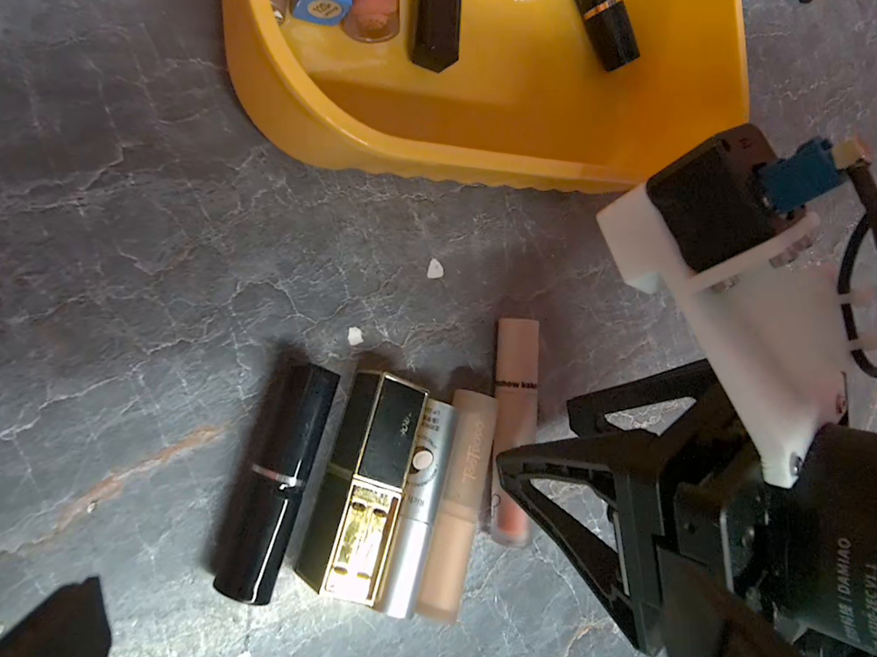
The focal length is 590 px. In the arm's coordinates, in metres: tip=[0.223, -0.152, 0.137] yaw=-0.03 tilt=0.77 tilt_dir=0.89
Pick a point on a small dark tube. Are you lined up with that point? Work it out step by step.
Small dark tube: pixel (255, 543)
Where the gripper would land if lowered straight down: (198, 471)
Offset right in the image ~ 0.017 m
Offset up in the image ~ -0.023 m
Image right, in the arm's axes = (cos(yaw), sin(yaw)) = (cos(-0.03), sin(-0.03)) = (1.000, -0.030)
Image up, in the arm's axes = (-sin(yaw), cos(yaw)) = (0.030, 1.000)
Move = offset right * image right + offset up * image up = 0.017 * (1.000, -0.030) + (-0.023) * (0.030, 1.000) = (0.016, -0.024) m
Goal = tip + move = (0.223, -0.152) + (0.016, -0.024) = (0.239, -0.176) m
Distance to move = sqrt(0.016**2 + (-0.024)**2) = 0.029 m
Lined up (within 0.02 m)? 0.029 >= 0.02, so no
